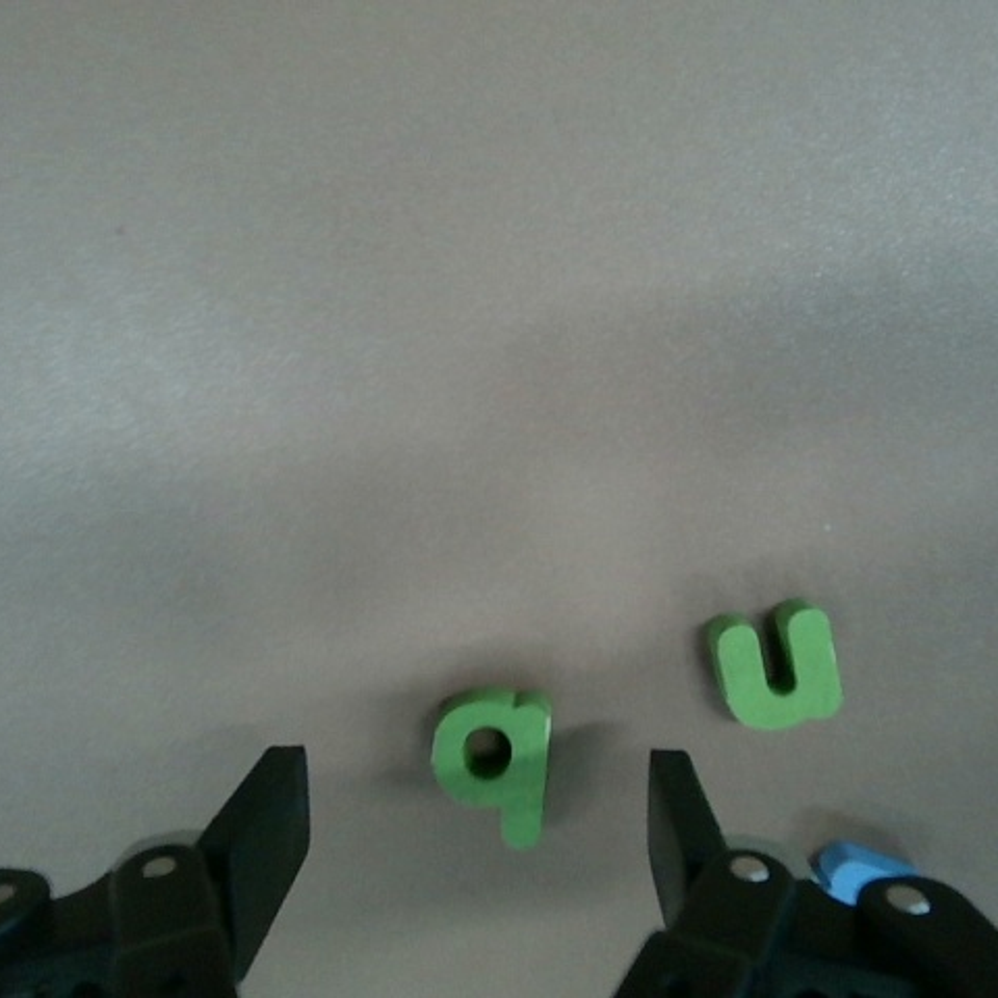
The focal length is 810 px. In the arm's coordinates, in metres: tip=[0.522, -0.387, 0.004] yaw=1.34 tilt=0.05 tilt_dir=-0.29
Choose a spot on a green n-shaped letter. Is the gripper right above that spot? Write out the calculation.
Green n-shaped letter: at (799, 691)
Going straight down, the gripper lands at: (476, 807)
Error right in the image ≈ 0.065 m
Error up in the image ≈ 0.025 m
Image right, in the arm's axes = (cos(yaw), sin(yaw)) = (cos(1.34), sin(1.34)) = (0.229, 0.973)
Image up, in the arm's axes = (-sin(yaw), cos(yaw)) = (-0.973, 0.229)
Move = error right · image right + error up · image up = 0.065 · (0.229, 0.973) + 0.025 · (-0.973, 0.229) = (-0.009, 0.069) m
Goal = tip + move = (0.522, -0.387) + (-0.009, 0.069) = (0.513, -0.318) m
Length of the move = √((-0.009)² + 0.069²) = 0.070 m
Lined up (within 0.02 m)? 0.070 ≥ 0.02, so no
